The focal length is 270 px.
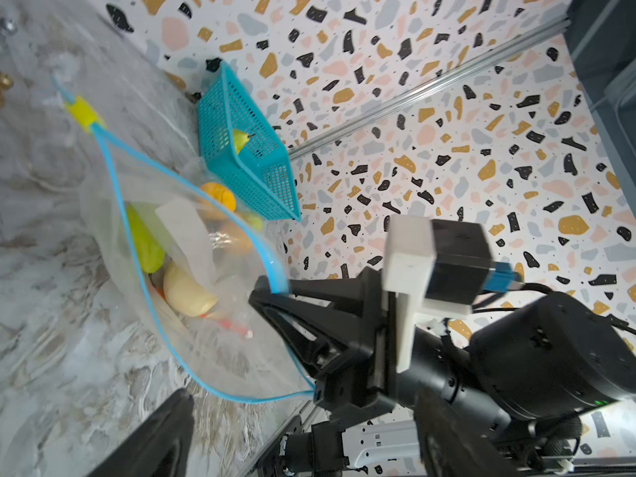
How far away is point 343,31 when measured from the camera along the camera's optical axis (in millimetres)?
631

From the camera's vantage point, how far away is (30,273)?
0.239 m

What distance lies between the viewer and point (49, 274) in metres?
0.253

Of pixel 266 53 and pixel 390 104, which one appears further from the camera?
pixel 390 104

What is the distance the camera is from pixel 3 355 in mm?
207

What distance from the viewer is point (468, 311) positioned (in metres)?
0.131

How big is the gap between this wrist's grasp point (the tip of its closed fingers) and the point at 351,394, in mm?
81

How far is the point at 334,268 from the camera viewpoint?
906 millimetres

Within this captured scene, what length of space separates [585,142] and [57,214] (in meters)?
1.120

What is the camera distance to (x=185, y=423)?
84 mm

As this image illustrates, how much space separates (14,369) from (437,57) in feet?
3.317

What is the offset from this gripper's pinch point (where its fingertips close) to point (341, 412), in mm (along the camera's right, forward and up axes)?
(20, 77, -51)

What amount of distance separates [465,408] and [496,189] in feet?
2.555

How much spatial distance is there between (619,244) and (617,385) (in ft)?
2.696

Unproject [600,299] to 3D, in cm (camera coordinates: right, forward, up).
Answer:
(69.9, 70.0, -14.2)

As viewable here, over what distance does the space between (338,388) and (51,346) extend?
27.5cm

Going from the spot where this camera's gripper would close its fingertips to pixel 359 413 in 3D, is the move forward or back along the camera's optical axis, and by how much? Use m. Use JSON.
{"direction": "forward", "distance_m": 0.073}

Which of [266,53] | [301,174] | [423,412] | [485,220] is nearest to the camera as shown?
[423,412]

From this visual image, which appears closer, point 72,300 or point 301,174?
point 72,300

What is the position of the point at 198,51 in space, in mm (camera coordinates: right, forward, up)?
(-251, 562, 366)

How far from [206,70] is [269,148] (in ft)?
0.923

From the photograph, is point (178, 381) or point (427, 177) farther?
point (427, 177)

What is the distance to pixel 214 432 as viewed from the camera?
39.2 cm

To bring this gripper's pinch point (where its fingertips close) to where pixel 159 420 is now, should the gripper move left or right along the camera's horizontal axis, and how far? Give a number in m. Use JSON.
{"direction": "left", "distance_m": 0.041}

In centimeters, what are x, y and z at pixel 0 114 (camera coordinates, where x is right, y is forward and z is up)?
(-31.5, 25.3, 11.5)

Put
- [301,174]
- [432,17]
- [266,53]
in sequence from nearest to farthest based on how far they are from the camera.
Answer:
[266,53] → [432,17] → [301,174]

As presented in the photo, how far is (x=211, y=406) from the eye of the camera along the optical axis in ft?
1.314
